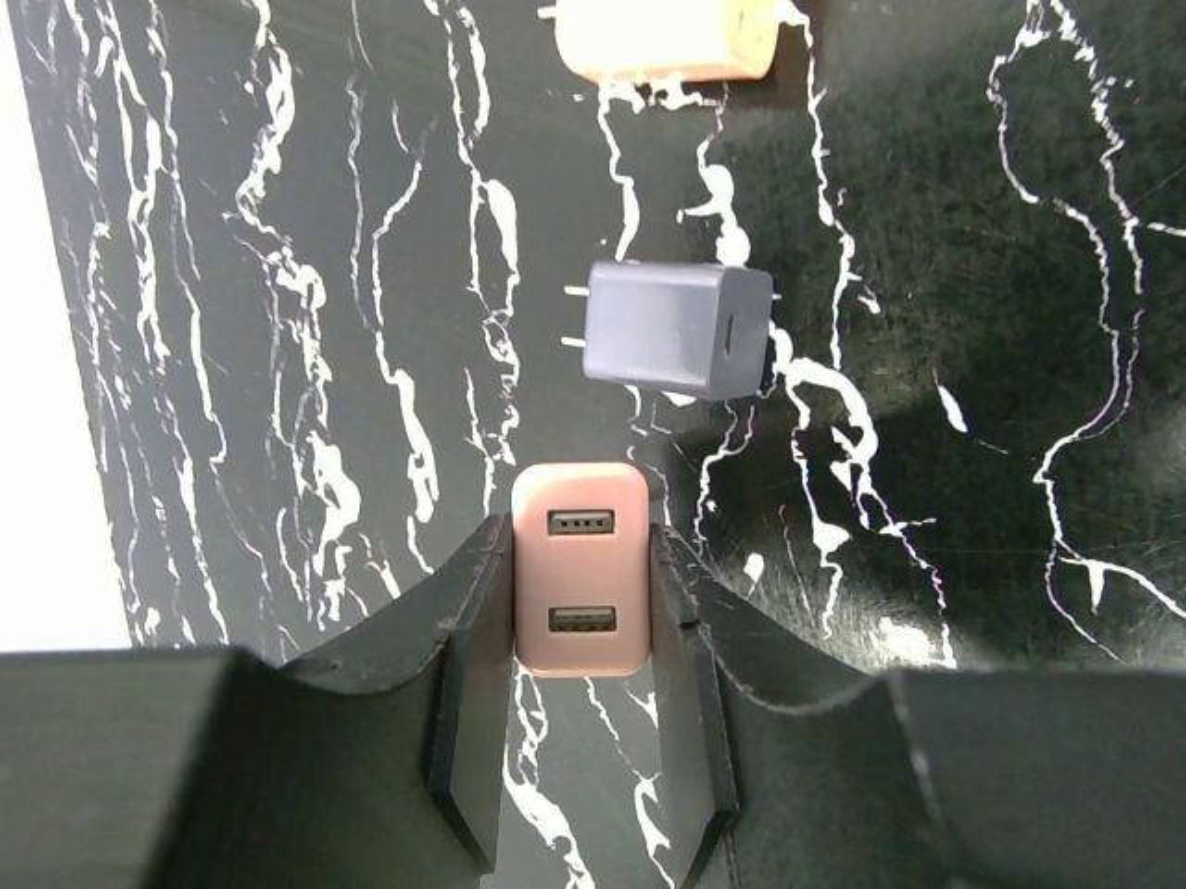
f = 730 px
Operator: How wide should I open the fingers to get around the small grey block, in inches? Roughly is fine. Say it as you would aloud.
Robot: one inch
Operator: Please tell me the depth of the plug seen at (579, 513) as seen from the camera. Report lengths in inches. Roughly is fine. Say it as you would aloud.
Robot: five inches
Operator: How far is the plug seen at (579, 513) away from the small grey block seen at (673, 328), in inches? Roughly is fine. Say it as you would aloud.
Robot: two inches
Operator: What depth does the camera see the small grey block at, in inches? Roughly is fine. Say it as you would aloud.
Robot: six inches
